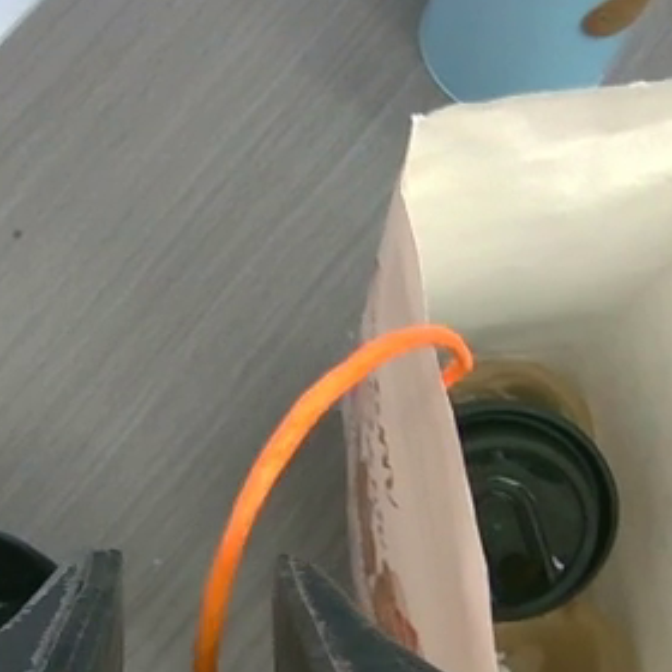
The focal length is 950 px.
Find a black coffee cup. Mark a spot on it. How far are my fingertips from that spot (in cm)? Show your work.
Where the fingertips would meet: pixel (194, 569), depth ≈ 14.9 cm
Black coffee cup: pixel (541, 483), depth ≈ 34.4 cm
Forward = object depth - fingertip depth = 34.4 - 14.9 = 19.5 cm
Right of the fingertips ≈ 12.2 cm
Down from the fingertips ≈ -0.7 cm
Total distance = √(forward² + right² + down²) = √(19.5² + 12.2² + (-0.7)²) = 23.0 cm
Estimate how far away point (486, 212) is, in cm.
27.2
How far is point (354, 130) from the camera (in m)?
0.521
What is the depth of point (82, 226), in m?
0.513
